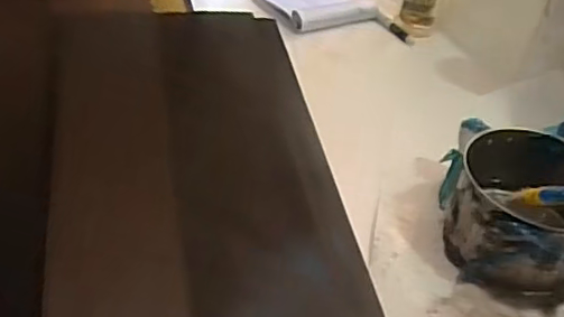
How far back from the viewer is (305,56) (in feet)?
2.782

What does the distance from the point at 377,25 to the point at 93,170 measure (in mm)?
465

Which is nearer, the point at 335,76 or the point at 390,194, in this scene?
the point at 390,194

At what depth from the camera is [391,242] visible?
597mm

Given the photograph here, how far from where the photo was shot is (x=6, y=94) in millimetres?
727

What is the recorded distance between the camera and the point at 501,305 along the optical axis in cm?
54.4

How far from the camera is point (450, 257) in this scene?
1.911 feet

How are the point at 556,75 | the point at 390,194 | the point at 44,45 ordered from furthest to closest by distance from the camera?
the point at 44,45, the point at 556,75, the point at 390,194

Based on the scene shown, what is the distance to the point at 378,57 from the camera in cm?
86.6

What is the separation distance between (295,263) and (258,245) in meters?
0.038

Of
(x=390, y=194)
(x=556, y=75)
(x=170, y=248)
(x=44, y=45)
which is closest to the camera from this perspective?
(x=170, y=248)

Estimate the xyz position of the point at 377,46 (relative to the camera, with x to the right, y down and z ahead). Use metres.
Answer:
(0.131, -0.154, 0.882)

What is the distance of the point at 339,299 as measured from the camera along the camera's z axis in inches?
21.39

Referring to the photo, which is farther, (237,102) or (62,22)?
(62,22)

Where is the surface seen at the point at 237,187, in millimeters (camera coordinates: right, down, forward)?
(-44, 29, 647)

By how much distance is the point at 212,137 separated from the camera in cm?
70.8

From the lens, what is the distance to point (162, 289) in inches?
21.27

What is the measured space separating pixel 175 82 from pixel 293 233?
27.7 cm

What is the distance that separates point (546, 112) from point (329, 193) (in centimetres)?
29.5

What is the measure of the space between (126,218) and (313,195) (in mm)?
181

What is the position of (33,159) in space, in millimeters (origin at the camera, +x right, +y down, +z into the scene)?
(-241, 1, 642)

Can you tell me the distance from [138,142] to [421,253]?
311 millimetres
